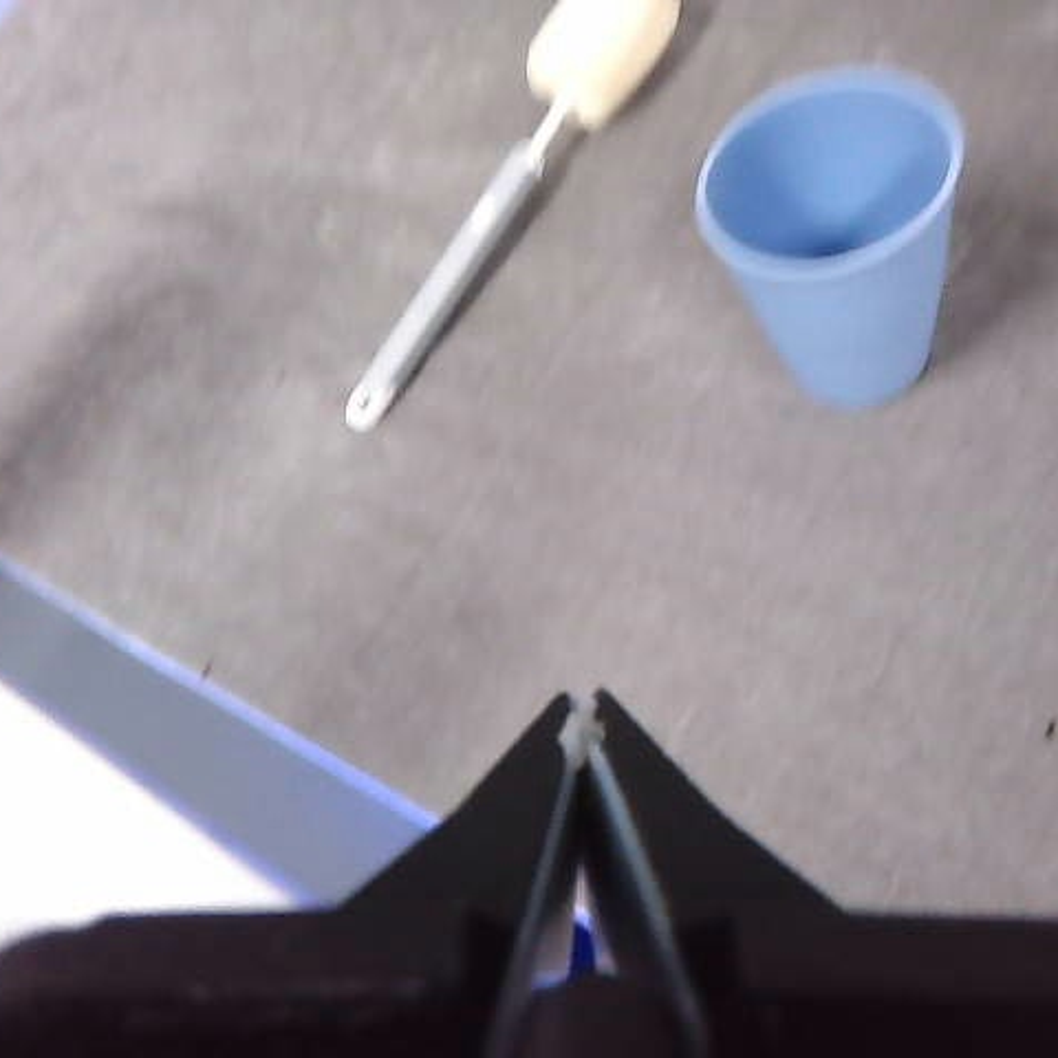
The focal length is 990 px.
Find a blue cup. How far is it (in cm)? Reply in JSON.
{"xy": [823, 203], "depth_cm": 37.8}
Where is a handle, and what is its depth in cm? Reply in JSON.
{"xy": [505, 197], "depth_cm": 49.4}
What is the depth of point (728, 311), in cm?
44.1
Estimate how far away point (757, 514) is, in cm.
39.6
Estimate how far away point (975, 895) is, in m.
0.32
